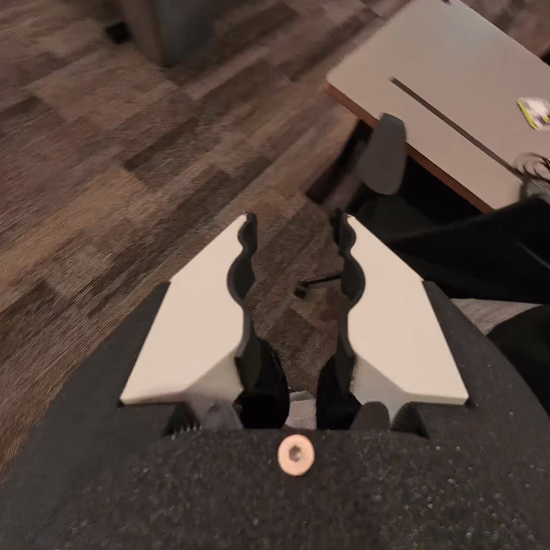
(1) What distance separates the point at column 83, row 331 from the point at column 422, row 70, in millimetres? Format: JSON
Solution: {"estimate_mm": 1422}
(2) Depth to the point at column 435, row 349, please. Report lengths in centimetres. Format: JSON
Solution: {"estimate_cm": 7.1}
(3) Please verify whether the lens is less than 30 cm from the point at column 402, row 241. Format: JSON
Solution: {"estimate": false}
